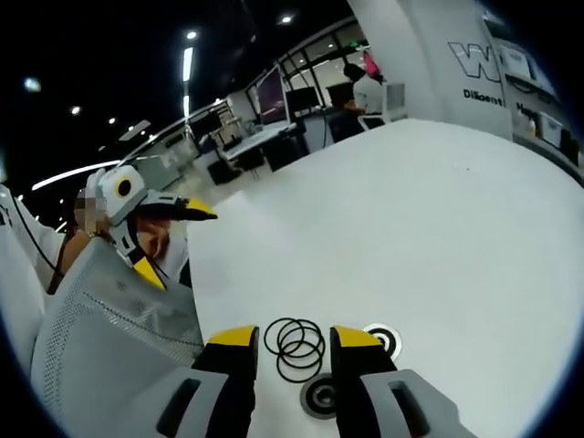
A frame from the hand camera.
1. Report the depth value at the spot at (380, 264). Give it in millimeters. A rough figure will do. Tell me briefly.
It's about 210mm away.
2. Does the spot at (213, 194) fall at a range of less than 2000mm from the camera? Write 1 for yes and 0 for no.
0
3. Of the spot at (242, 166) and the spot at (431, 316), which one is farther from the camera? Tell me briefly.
The spot at (242, 166) lies farther out.
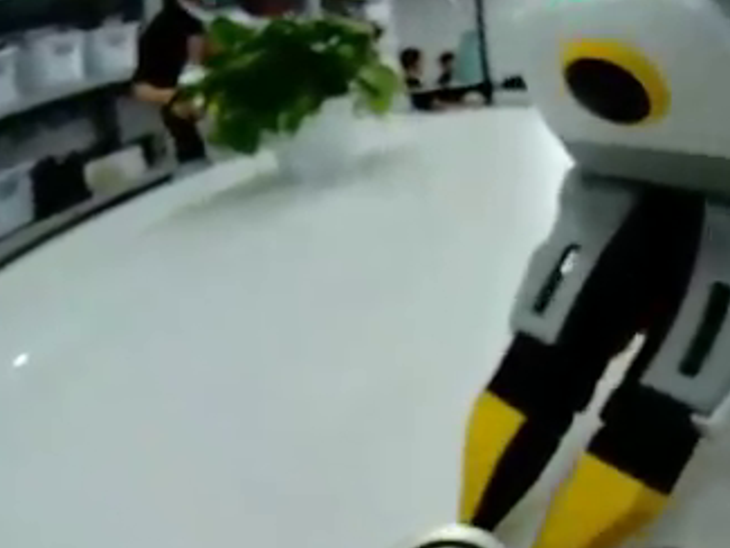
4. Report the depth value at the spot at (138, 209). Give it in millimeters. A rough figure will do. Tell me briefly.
It's about 911mm away.
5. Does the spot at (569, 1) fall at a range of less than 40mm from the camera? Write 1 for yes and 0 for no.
0
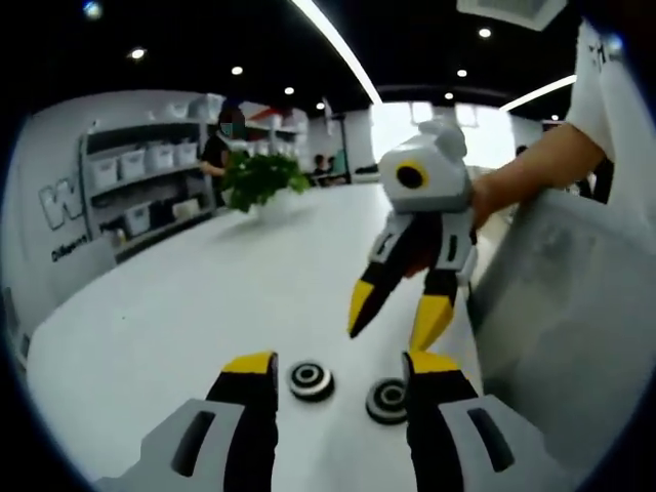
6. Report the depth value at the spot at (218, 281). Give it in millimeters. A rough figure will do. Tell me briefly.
It's about 406mm away.
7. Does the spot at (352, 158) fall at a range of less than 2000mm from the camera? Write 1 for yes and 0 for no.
0
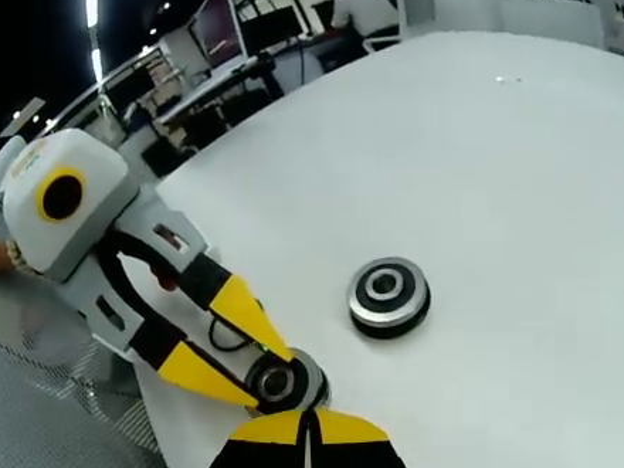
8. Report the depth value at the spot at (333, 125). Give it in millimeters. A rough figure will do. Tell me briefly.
It's about 388mm away.
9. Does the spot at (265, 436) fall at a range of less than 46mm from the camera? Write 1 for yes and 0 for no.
0
